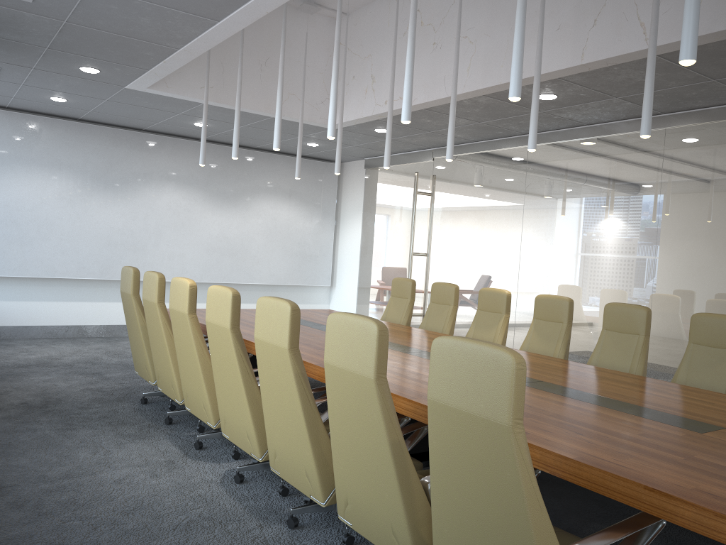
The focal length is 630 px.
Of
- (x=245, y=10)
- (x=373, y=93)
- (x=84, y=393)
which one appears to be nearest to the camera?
(x=245, y=10)

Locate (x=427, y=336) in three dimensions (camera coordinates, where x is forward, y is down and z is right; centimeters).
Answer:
(635, 65, 66)

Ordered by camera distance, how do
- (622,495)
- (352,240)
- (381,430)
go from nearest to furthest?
(622,495)
(381,430)
(352,240)

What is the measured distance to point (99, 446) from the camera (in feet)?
16.6

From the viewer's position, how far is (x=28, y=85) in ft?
25.9

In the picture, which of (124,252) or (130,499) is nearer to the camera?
(130,499)

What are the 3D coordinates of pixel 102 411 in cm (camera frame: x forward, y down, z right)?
(605, 134, -251)

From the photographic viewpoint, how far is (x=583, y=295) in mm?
7986

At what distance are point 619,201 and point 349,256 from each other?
593 centimetres

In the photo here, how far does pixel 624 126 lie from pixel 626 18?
2.56 m

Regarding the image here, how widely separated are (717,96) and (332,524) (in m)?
5.56

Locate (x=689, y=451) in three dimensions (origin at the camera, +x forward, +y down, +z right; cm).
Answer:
(286, 81, 148)

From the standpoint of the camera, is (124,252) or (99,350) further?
(124,252)

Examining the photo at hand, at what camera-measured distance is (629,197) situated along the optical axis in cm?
751

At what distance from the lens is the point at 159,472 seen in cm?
459

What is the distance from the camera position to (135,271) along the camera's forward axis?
19.9ft

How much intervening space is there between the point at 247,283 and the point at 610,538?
9.90m

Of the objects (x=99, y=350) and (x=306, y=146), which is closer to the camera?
(x=99, y=350)

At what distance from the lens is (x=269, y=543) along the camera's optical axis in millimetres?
3597

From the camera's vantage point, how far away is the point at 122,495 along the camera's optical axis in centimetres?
413

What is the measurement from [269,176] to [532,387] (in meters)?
8.62

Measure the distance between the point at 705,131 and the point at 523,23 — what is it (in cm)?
428

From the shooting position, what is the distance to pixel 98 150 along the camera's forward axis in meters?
10.1
